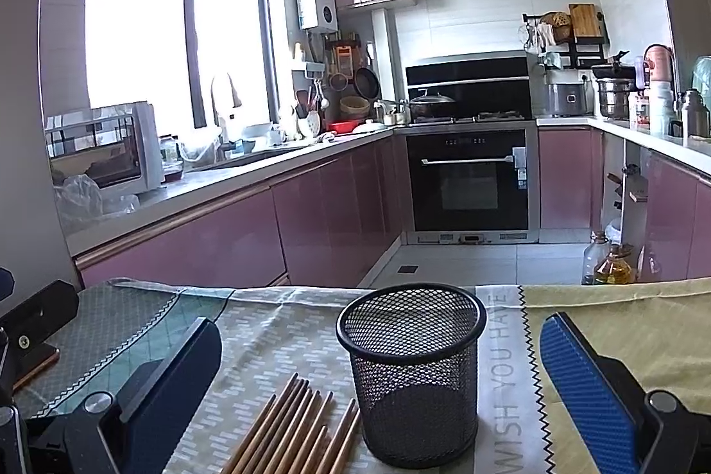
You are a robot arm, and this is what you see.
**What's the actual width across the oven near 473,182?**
0.82 metres

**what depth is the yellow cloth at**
0.27 metres

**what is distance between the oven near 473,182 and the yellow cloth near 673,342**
2.21 metres

